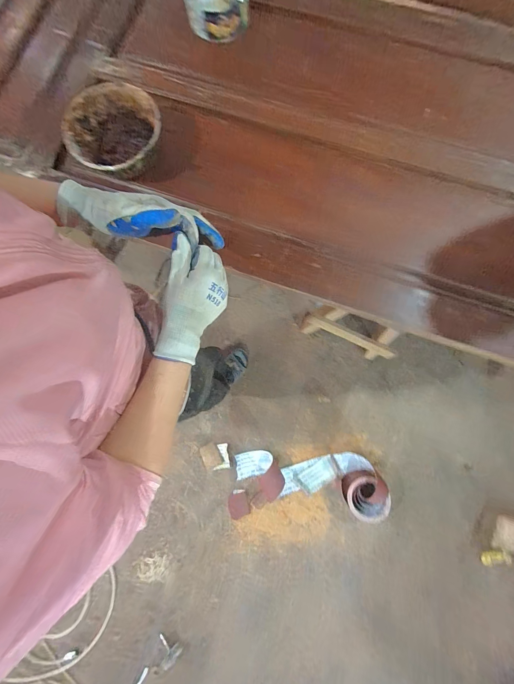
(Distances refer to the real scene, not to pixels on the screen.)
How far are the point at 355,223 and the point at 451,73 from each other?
0.483 metres

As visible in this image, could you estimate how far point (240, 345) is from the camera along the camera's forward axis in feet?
4.519

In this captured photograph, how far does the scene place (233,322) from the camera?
139.8cm

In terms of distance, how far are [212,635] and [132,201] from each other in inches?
68.94

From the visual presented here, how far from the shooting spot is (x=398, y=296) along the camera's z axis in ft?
2.022

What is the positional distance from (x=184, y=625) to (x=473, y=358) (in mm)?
1707

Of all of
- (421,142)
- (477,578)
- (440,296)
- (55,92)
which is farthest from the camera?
(477,578)

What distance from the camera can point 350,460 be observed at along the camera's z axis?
124.3 centimetres

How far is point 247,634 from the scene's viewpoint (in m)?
1.259

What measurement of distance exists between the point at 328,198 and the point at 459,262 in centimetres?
33.2

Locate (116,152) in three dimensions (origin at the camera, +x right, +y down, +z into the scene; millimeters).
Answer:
(-350, -472, 696)

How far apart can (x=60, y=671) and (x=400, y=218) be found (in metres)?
2.083

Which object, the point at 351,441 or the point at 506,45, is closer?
the point at 506,45

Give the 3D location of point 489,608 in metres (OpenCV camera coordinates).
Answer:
(0.969, 1.110, 1.163)

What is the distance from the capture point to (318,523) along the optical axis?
1.243 m

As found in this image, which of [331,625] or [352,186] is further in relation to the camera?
[331,625]

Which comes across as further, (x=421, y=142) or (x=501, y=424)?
(x=501, y=424)

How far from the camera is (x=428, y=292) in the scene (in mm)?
619

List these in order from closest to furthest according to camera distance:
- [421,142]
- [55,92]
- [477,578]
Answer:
[421,142] → [55,92] → [477,578]

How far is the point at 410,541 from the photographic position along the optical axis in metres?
1.189

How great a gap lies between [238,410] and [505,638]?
140.8cm

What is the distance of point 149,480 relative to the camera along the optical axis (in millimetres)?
321

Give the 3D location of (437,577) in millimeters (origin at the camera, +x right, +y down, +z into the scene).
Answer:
(756, 985, 1169)
